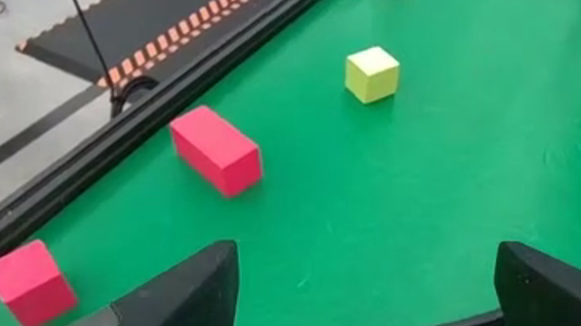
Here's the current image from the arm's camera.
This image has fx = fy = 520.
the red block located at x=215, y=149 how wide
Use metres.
0.038 metres.

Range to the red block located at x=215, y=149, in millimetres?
340 millimetres.

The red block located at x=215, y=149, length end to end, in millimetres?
70 millimetres.

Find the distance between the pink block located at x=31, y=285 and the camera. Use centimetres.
26.8 centimetres.

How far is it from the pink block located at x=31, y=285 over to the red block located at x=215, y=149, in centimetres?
13.2 centimetres.

